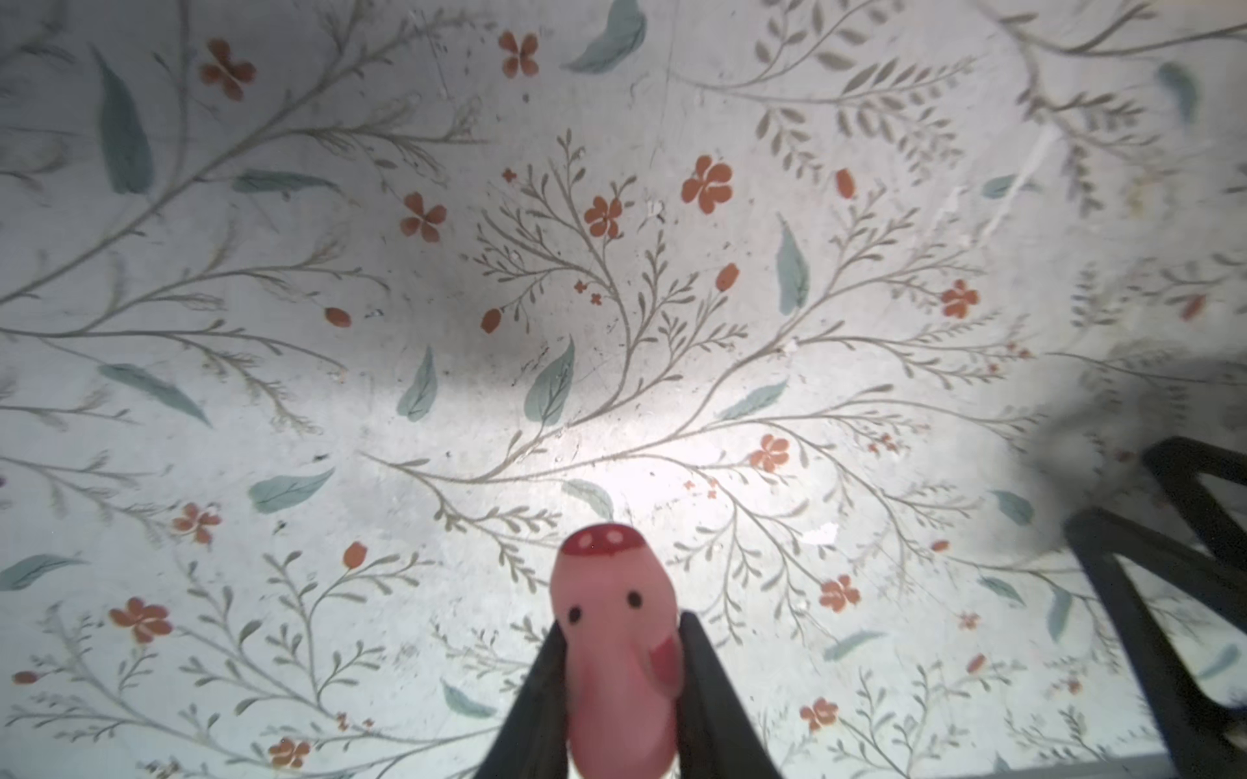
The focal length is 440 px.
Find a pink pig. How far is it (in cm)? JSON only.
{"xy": [612, 593], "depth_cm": 8.4}
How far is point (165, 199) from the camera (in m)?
0.132
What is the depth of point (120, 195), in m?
0.130
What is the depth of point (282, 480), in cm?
15.7
